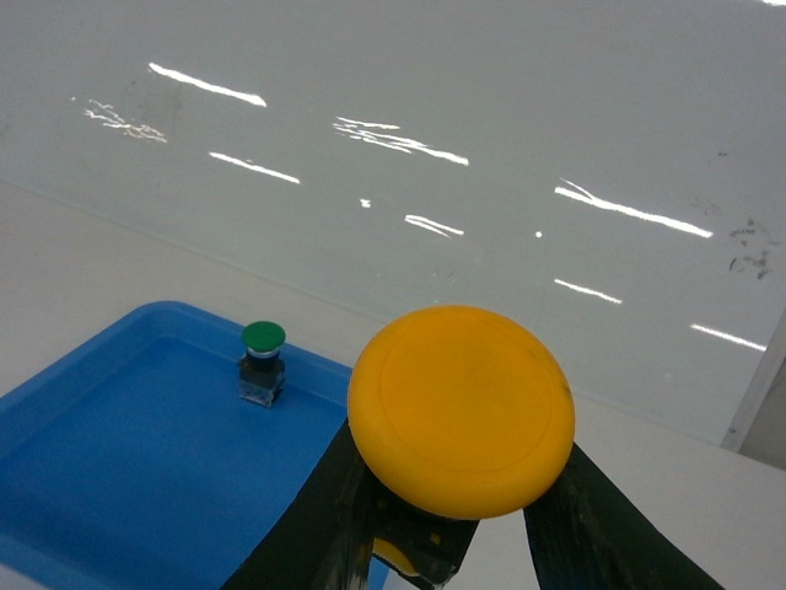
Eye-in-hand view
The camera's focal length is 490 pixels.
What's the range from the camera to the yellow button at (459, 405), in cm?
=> Approx. 7.3 centimeters
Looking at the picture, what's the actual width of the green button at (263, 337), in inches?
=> Approx. 1.4 inches
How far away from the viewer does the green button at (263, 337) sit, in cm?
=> Approx. 42.5 centimeters
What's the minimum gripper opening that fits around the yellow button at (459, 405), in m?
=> Approx. 0.035 meters
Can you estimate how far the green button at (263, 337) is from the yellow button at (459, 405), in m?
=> Approx. 0.374 meters
